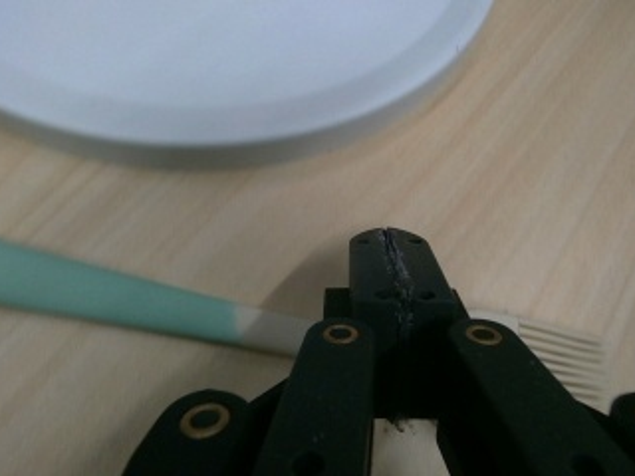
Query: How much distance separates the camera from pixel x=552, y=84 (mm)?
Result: around 145 mm
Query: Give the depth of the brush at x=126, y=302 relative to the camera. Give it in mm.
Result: around 106 mm
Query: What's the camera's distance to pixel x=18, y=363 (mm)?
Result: around 101 mm
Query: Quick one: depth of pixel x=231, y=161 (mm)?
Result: around 119 mm
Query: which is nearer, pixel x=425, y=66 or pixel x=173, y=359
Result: pixel x=173, y=359
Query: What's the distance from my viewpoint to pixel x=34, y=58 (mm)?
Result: around 116 mm
